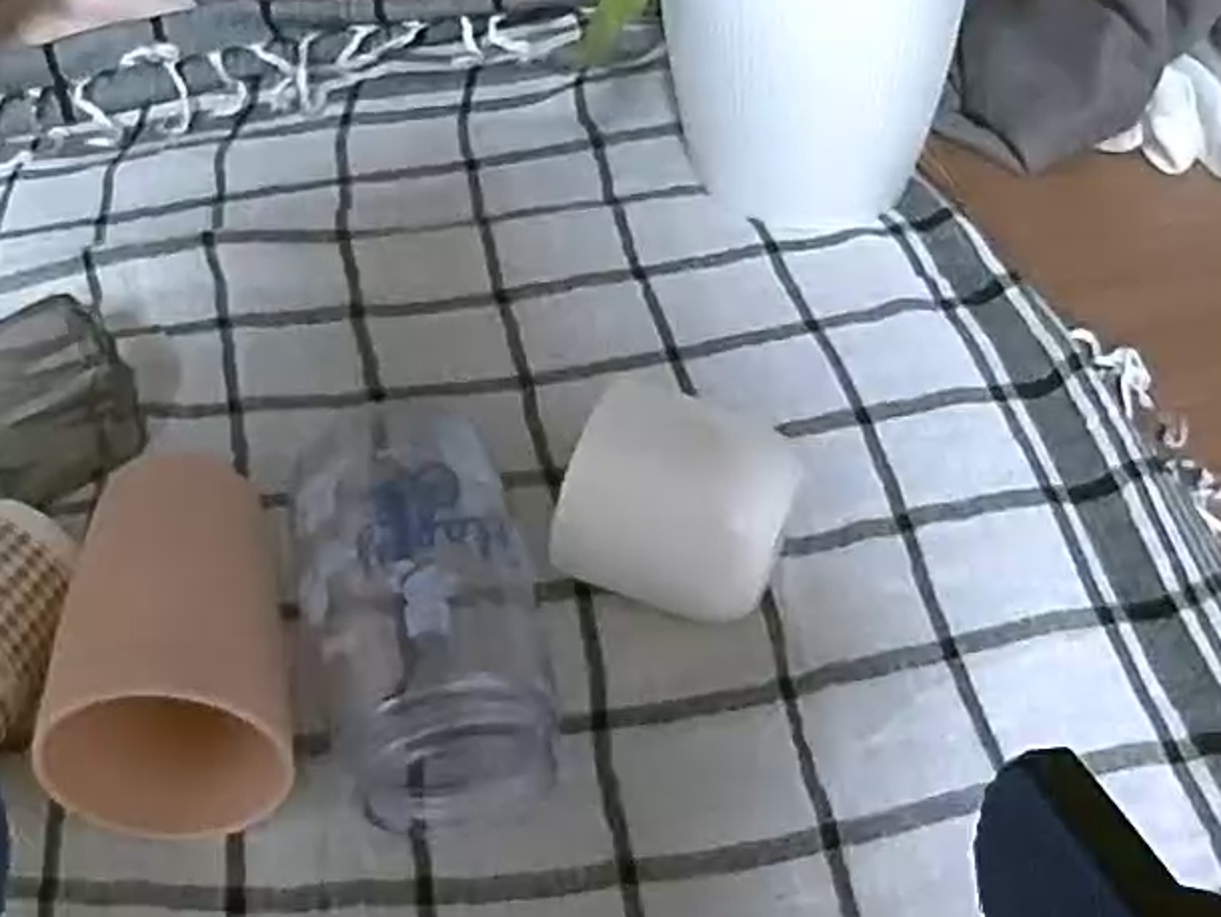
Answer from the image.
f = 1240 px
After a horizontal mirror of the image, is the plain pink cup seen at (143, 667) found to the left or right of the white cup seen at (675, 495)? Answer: right
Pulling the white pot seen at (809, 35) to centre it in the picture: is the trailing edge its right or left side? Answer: right
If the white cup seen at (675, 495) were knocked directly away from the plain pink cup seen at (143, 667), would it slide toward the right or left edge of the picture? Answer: right
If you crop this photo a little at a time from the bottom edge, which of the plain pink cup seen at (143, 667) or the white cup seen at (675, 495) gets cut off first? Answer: the plain pink cup
